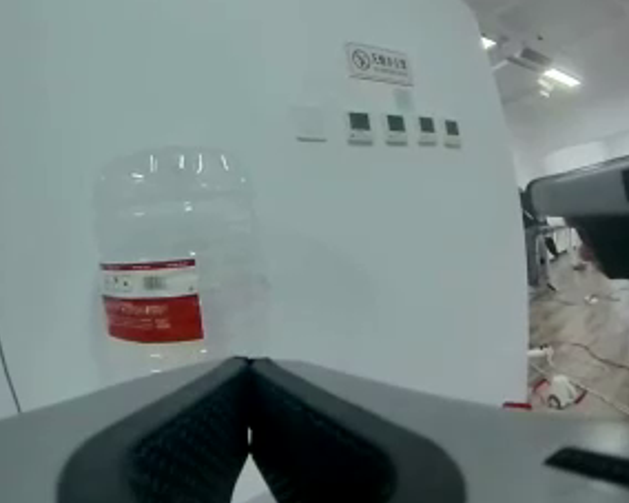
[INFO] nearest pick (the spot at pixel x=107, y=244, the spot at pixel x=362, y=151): spot at pixel x=107, y=244
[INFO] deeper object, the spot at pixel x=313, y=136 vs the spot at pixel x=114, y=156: spot at pixel x=313, y=136
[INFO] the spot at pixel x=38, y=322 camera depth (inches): 20.1
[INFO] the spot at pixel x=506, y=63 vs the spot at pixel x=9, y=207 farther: spot at pixel x=506, y=63
